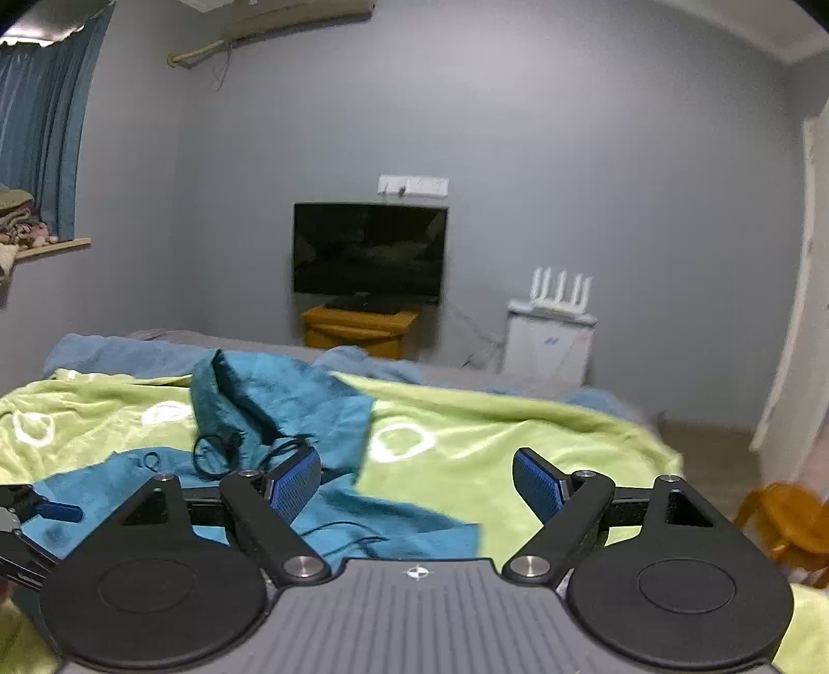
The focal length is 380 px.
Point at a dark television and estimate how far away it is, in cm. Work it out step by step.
Position in the image: (349, 249)
Edge pixels: (365, 295), (371, 204)
Size in pixels = √((371 - 365)² + (295 - 204)²) = 91 px
True size ≈ 45.5 cm
Distance from the camera = focal length · true size / size in pixels = 380 · 45.5 / 91 = 190.0 cm
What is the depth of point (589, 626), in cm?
4.0
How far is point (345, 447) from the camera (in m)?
0.571
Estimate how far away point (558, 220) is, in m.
1.702
